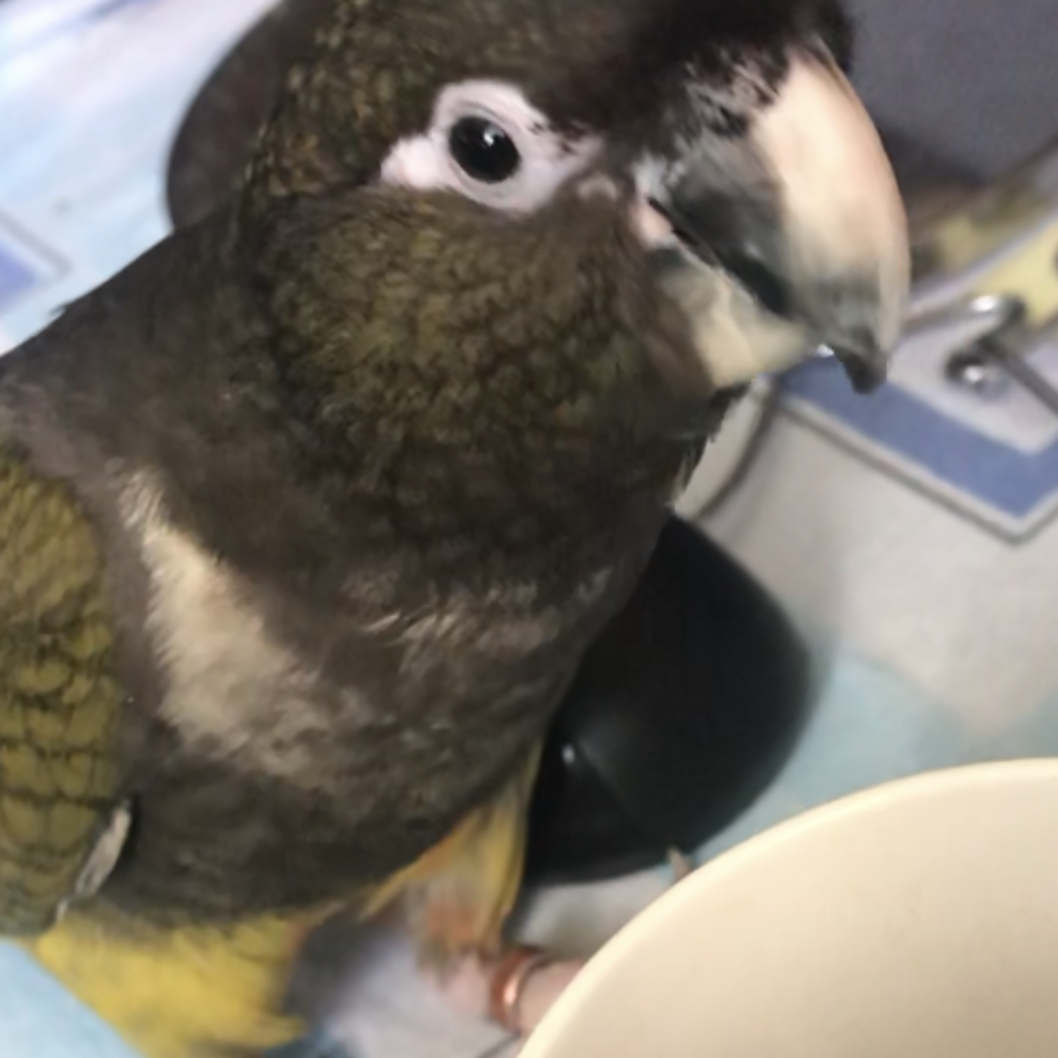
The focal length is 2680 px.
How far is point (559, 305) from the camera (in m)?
0.255
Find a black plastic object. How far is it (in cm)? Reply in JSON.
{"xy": [669, 718], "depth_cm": 33.7}
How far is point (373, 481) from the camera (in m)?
0.277
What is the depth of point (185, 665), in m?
0.294
